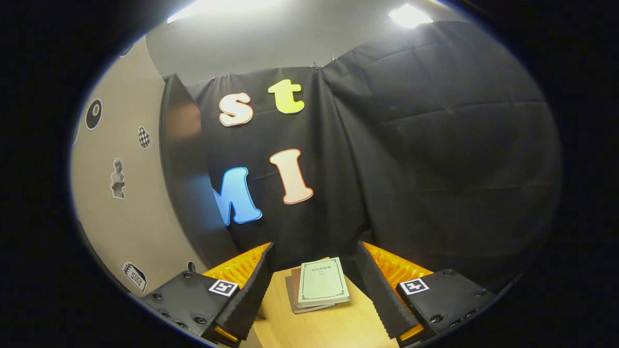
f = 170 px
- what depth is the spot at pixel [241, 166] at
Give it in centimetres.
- Around 79.4 cm
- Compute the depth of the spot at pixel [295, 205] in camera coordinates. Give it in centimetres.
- Around 84.9 cm
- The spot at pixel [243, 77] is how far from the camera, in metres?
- Around 0.852 m
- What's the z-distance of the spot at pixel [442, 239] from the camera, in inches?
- Around 18.7 in
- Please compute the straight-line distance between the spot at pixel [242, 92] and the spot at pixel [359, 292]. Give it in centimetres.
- Around 131.4 cm
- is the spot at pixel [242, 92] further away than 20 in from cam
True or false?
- True
